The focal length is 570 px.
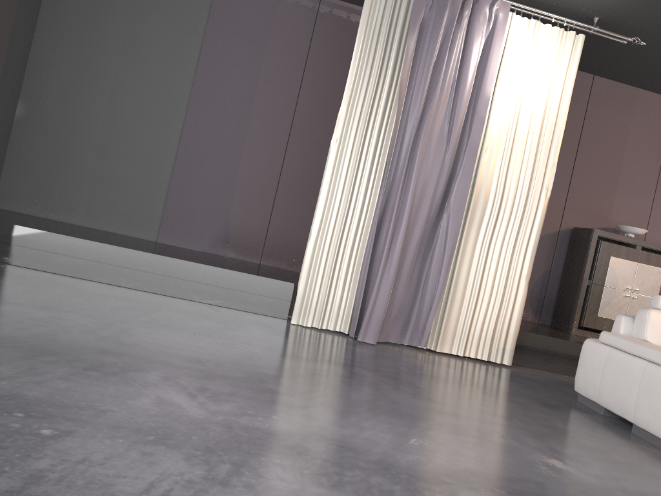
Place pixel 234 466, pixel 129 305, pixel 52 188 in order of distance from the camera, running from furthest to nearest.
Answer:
pixel 52 188
pixel 129 305
pixel 234 466

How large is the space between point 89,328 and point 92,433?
1.32 metres

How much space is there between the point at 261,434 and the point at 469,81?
330cm

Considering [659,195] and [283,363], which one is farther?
[659,195]

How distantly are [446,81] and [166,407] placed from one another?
325 cm

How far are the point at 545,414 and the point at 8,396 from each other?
2.87m

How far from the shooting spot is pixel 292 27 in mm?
5565

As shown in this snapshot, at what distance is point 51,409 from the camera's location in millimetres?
1936

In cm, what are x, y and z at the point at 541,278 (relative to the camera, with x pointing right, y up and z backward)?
(223, -62, -604)

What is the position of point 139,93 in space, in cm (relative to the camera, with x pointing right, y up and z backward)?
(-180, 119, -538)

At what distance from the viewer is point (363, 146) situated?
4.52m

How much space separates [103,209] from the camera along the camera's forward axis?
535 cm

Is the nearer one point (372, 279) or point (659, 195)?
point (372, 279)

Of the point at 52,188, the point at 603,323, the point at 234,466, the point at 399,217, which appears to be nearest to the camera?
the point at 234,466

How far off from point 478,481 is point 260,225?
12.3 feet

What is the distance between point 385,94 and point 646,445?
2.95 metres

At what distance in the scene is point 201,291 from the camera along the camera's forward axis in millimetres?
4504

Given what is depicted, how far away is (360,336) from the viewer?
435 centimetres

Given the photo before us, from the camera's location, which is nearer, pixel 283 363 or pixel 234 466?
pixel 234 466

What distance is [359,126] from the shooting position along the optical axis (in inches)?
178

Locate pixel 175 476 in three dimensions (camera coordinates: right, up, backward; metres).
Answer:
(-0.45, -0.75, -1.67)

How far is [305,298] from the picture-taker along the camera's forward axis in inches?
177

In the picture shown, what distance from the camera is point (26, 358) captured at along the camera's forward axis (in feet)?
7.76
